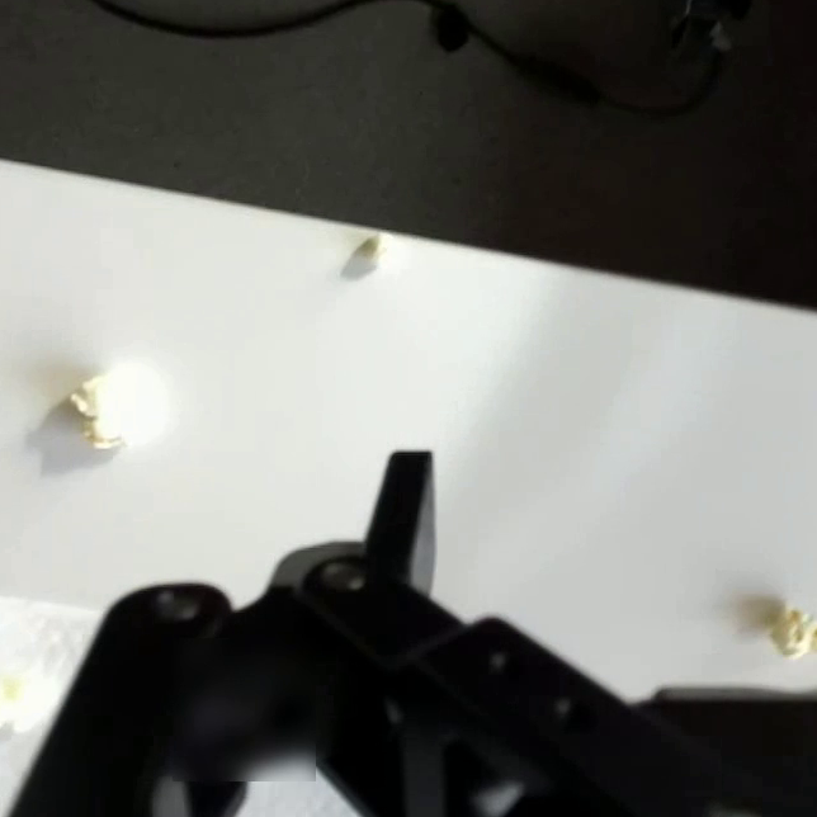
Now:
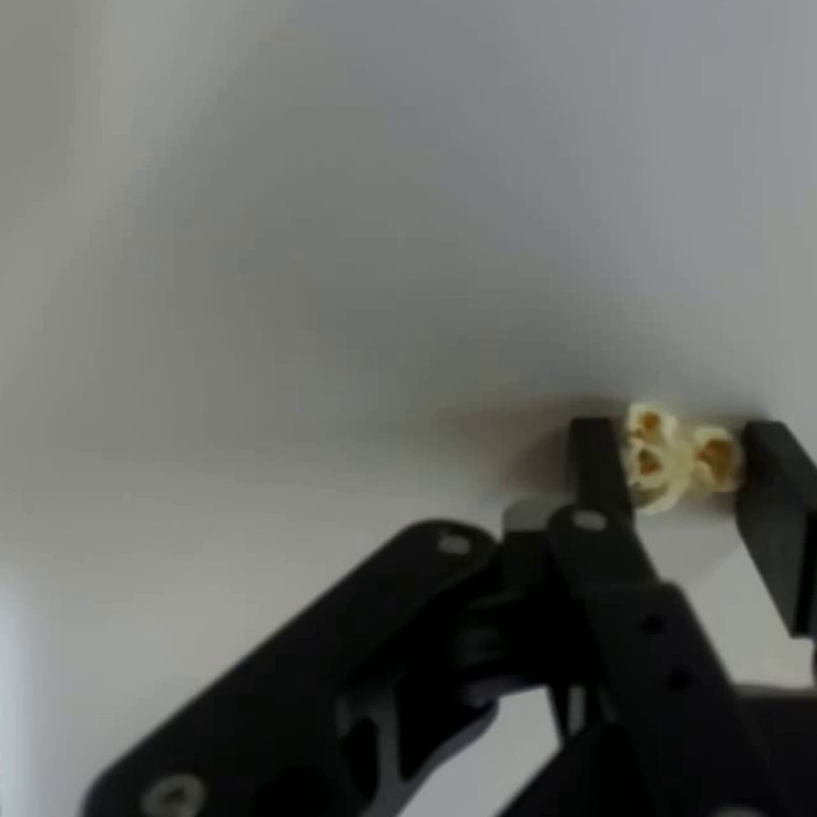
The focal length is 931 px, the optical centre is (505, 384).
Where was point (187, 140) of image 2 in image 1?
[641, 466]
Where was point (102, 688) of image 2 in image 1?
hidden
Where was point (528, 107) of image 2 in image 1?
[802, 465]
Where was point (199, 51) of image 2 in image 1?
[658, 428]
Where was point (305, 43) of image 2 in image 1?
[707, 429]
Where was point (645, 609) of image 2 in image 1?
on the gripper
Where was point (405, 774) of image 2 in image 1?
on the gripper
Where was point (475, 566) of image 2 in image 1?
on the gripper
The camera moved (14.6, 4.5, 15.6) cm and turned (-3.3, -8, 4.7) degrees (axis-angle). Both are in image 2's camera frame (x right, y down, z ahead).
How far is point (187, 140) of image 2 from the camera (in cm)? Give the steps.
In image 1: (641, 466)
Lens distortion: small
Corrected for the turn = (641, 466) rotated by (3.3, 8, -4.7) degrees = (781, 397)
Shift in x = 781 - 187 = 594 px
Pixels from centre = 781 - 505 = 276 px
Depth = (focal length * move right - pixels from centre * move ahead) / shift = (931 * 14.6 - 276 * 15.6) / 594 = (13592.6 - 4305.6) / 594 = 9287 / 594 = 15.6 cm
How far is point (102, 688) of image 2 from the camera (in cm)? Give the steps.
In image 1: hidden, so can't triangulate
Estimated depth: about 19.0 cm
